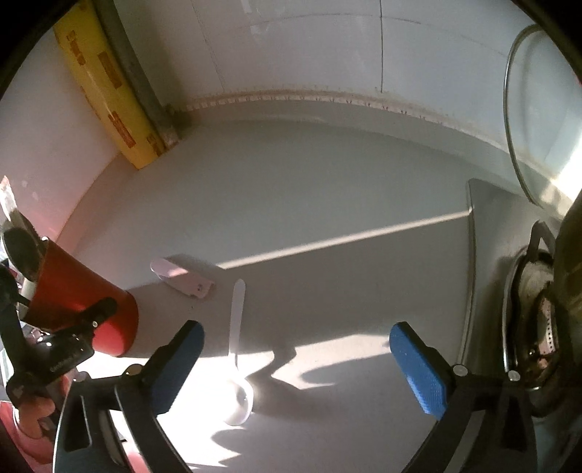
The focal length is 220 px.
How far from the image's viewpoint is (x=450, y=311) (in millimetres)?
172

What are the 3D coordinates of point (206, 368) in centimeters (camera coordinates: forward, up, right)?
(17.3, -10.4, -8.0)

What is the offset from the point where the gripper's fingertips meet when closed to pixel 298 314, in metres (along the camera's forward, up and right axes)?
(0.061, -0.017, 0.002)

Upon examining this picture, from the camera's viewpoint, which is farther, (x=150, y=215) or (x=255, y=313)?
(x=150, y=215)

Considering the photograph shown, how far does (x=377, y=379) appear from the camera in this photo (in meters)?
0.155

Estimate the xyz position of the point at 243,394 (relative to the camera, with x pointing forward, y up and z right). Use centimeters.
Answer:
(15.9, -12.0, -4.4)

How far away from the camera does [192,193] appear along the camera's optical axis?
0.277m

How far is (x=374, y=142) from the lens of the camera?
0.944 ft

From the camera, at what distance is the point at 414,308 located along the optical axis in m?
0.180

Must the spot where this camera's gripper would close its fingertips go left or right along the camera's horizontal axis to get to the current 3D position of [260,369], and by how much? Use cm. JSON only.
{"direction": "left", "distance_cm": 3.0}

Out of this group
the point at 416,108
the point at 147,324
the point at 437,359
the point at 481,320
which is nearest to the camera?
the point at 437,359

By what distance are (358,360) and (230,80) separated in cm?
46.2

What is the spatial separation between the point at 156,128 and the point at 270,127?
0.230 m

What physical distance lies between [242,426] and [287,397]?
5.0 cm

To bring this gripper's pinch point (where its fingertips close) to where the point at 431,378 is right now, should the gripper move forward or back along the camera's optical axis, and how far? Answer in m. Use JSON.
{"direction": "back", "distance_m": 0.065}

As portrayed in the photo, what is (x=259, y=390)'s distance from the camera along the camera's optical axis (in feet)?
0.529

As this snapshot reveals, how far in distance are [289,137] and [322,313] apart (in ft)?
0.850

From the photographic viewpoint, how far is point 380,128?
29.2 cm

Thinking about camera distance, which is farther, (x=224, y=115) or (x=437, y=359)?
(x=224, y=115)

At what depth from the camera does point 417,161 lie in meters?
0.260

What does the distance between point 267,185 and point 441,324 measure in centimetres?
24.6

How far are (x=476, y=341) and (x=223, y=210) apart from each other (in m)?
0.307

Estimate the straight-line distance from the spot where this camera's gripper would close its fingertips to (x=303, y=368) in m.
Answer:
0.070

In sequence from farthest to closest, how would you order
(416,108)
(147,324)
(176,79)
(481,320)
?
(176,79) → (416,108) → (147,324) → (481,320)

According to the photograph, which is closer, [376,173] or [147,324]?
[147,324]

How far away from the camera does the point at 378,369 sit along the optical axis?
160 mm

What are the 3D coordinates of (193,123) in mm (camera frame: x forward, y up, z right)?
(388, 278, -218)
